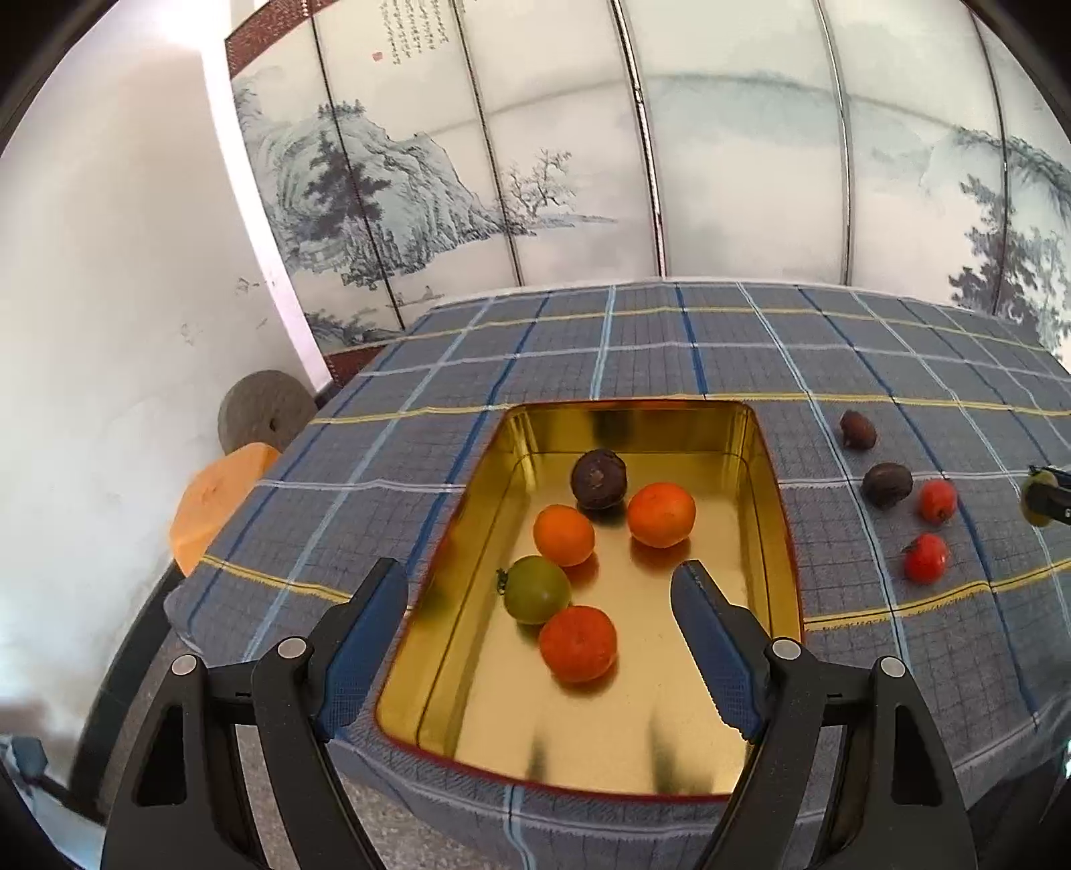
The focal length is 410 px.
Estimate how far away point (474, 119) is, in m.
0.893
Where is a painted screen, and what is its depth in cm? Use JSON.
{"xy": [735, 167], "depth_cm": 68.2}
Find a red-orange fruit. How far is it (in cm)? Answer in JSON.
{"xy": [576, 643], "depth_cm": 17.2}
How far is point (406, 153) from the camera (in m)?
0.992
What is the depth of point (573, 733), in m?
0.163
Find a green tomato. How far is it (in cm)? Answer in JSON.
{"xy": [537, 590], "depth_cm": 19.9}
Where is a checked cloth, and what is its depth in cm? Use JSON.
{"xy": [414, 428], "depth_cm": 39.7}
